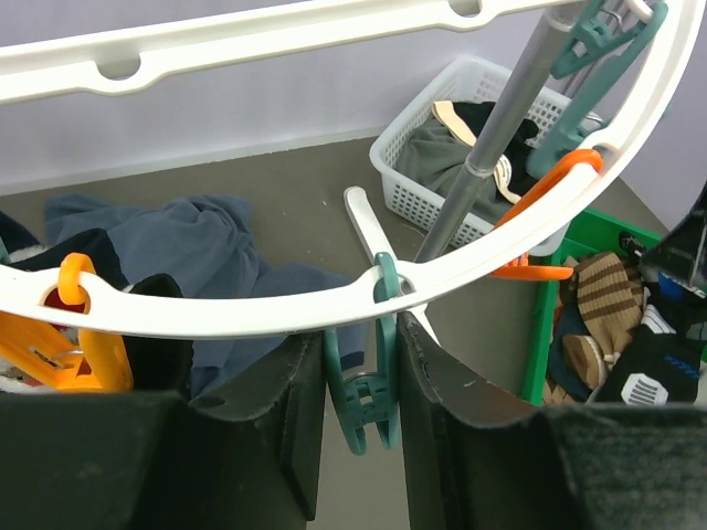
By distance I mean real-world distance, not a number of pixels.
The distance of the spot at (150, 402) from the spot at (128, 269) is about 478 millimetres.
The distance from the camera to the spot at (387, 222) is 629 millimetres.
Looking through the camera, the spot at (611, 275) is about 553 millimetres away.
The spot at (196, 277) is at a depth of 447 millimetres.
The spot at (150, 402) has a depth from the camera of 34 millimetres.
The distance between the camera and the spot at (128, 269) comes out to 454 millimetres.
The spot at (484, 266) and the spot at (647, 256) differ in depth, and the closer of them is the spot at (484, 266).
